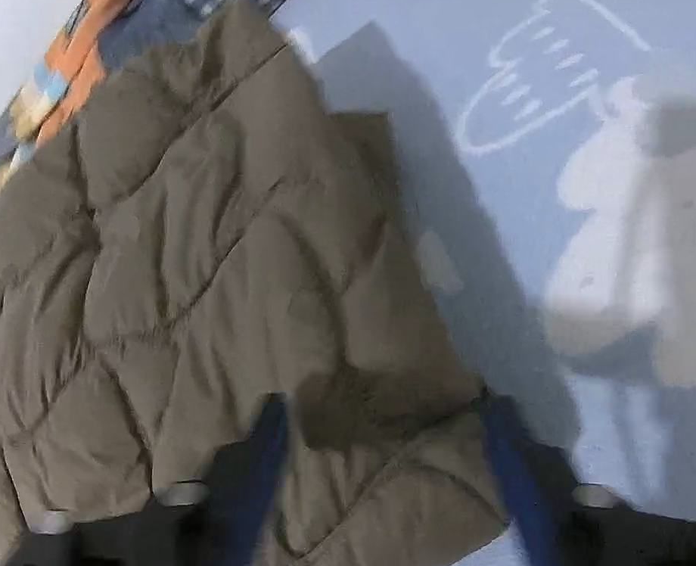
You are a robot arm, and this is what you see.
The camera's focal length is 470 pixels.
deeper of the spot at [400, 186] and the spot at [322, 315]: the spot at [400, 186]
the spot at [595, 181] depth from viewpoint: 0.176 metres
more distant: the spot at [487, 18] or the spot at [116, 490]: the spot at [487, 18]
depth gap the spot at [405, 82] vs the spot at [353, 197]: 0.102 metres
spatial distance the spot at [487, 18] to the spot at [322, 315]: 0.224 metres
